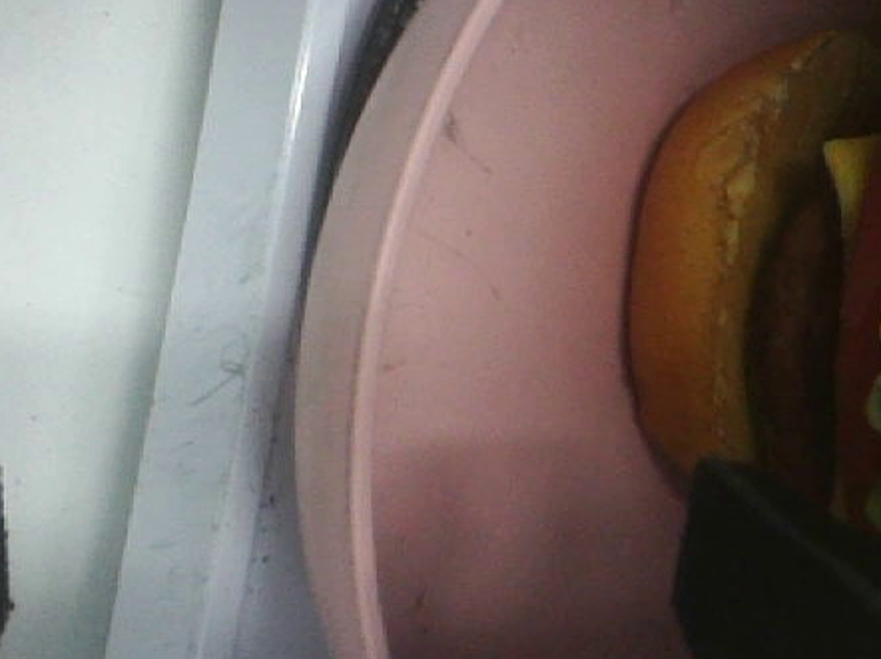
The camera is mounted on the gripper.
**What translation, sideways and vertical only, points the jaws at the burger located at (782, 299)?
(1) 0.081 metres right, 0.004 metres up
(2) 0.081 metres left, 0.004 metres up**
(1) 0.081 metres right, 0.004 metres up

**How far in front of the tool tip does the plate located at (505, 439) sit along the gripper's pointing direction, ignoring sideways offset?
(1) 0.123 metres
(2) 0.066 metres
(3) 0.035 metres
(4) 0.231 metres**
(2) 0.066 metres

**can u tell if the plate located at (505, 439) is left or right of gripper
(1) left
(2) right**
(2) right

